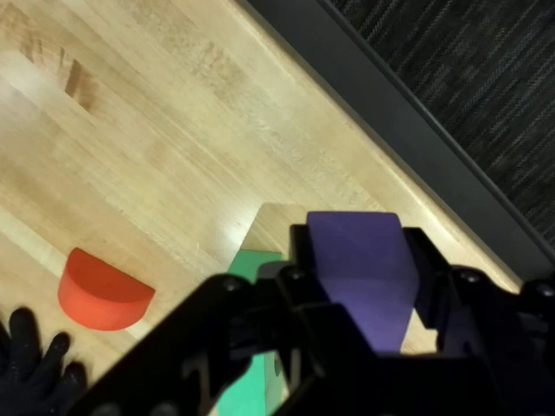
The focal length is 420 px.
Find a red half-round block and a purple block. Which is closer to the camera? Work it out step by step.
Red half-round block: pixel (106, 294), depth ≈ 34.8 cm
Purple block: pixel (363, 259), depth ≈ 14.7 cm
Comparison: 14.7 < 34.8
Closer: purple block
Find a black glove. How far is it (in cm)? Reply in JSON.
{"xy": [19, 370], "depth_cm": 43.0}
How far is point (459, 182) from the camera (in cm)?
133.2
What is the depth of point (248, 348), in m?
0.117
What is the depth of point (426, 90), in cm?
124.4
